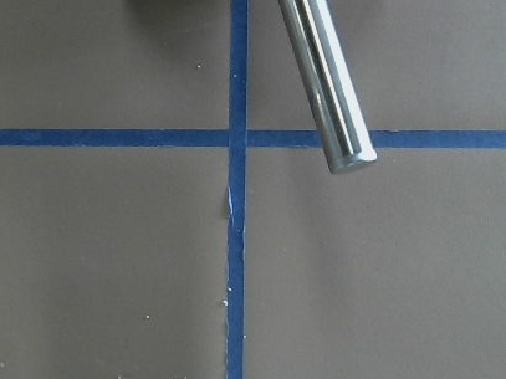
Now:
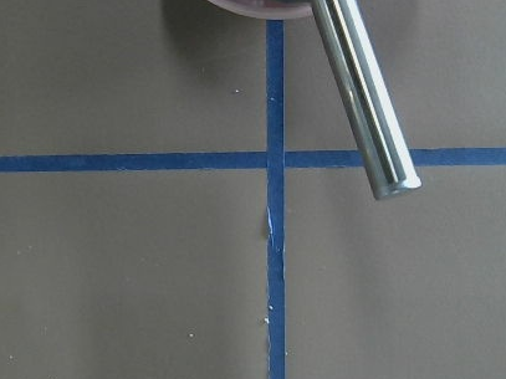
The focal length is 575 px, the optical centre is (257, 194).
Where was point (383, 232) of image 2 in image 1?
[345, 214]
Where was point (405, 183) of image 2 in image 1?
[361, 155]
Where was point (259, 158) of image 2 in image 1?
[220, 136]
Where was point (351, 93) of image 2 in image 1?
[307, 62]
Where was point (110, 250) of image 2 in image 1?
[64, 228]
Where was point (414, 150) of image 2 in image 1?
[378, 132]
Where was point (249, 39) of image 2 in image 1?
[212, 12]
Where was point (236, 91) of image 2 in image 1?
[198, 67]
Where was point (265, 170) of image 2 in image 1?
[226, 149]
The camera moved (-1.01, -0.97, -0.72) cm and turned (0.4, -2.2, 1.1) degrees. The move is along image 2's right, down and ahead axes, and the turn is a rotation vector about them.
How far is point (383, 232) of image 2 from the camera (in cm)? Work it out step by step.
Match in image 1: (345, 214)
Lens distortion: small
With the camera's turn undone = (345, 214) rotated by (-0.4, 2.2, -1.1) degrees = (368, 216)
Parallax in y = 216 - 232 = -16 px
Pixels from centre = 216 - 194 = 22 px
Depth = (focal length × move down - pixels from centre × move ahead) / parallax = (575 × (-0.97) - 22 × (-0.72)) / (-16) = (-557.75 - (-15.84)) / (-16) = -541.91 / (-16) = 33.9 cm
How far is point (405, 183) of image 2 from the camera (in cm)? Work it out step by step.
Match in image 1: (361, 155)
Lens distortion: small
With the camera's turn undone = (361, 155) rotated by (-0.4, 2.2, -1.1) degrees = (383, 157)
Parallax in y = 157 - 183 = -26 px
Pixels from centre = 157 - 194 = -37 px
Depth = (focal length × move down - pixels from centre × move ahead) / parallax = (575 × (-0.97) - (-37) × (-0.72)) / (-26) = (-557.75 - 26.64) / (-26) = -584.39 / (-26) = 22.5 cm
